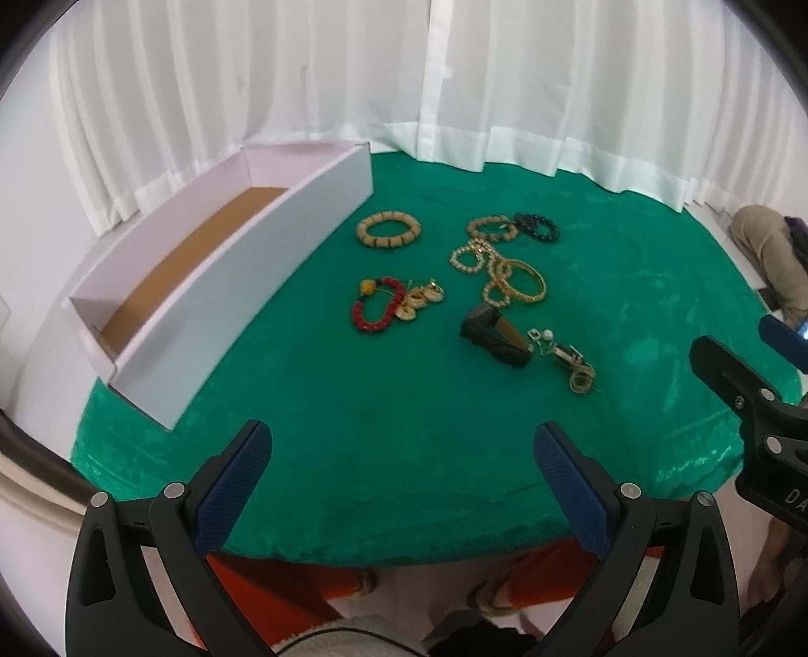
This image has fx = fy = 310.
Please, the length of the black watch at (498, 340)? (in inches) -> About 2.9in, I think.
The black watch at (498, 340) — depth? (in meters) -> Roughly 0.278m.
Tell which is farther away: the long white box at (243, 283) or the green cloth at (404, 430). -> I think the long white box.
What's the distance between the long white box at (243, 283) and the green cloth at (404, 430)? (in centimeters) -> roughly 23.1cm
